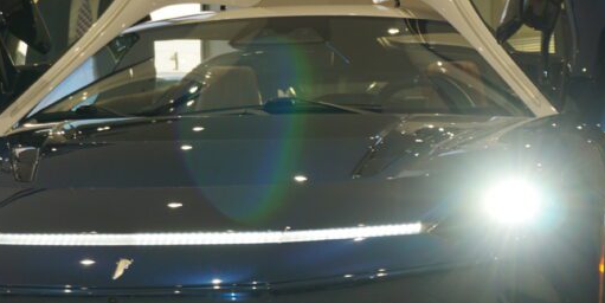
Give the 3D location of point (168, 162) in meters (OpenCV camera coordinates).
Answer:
(-0.28, 0.02, 3.08)

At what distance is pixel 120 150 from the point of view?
10.5ft

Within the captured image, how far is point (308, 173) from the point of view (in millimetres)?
2986

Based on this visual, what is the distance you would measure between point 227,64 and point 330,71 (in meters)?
0.29

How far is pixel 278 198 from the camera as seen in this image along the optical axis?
289cm

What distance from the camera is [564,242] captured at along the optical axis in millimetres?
2919

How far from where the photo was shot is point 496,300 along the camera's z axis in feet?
9.12

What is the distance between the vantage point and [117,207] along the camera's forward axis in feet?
9.51

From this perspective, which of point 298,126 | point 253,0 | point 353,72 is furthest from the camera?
point 253,0

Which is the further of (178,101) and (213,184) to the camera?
(178,101)

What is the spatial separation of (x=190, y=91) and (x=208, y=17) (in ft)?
1.66

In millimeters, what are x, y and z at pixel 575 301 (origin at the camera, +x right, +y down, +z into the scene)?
(532, 292, 2892)

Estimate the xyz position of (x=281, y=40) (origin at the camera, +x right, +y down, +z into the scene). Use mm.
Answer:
(-60, -309, 4120)

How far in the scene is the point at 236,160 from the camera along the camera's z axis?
3.07m

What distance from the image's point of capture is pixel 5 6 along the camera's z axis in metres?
3.83

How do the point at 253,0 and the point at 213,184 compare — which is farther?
the point at 253,0

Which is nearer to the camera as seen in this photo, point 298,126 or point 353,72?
point 298,126

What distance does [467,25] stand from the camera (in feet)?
13.3

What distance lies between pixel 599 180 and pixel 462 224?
486mm

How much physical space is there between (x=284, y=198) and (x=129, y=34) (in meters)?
1.60

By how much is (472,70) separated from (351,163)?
97cm

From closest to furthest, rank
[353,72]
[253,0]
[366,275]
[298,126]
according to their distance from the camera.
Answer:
[366,275], [298,126], [353,72], [253,0]

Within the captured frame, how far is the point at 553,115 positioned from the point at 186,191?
100 cm
